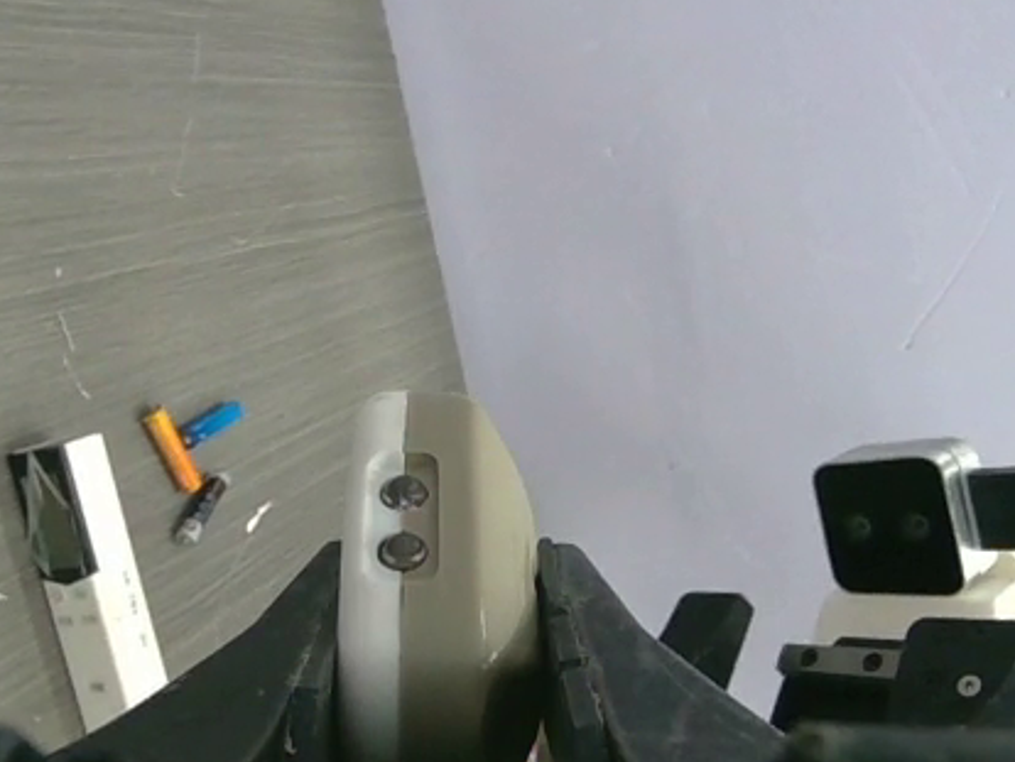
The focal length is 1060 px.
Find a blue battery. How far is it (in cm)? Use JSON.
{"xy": [226, 412], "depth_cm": 52.5}
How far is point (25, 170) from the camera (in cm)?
43.5
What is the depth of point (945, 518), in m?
0.29
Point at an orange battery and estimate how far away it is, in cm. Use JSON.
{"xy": [160, 430], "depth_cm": 47.9}
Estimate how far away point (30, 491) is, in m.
0.41
